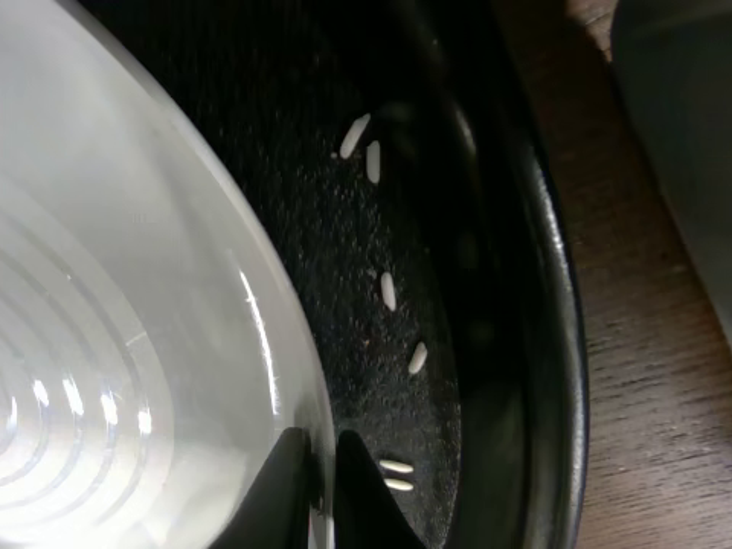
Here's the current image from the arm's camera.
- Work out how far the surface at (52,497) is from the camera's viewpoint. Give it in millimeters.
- 123 millimeters
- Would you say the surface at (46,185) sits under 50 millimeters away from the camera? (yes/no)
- no
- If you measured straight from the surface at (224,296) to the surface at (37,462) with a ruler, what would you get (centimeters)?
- 7 centimeters
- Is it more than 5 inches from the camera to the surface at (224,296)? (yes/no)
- no
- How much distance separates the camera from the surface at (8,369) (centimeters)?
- 11 centimeters
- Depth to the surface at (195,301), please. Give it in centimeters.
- 11 centimeters
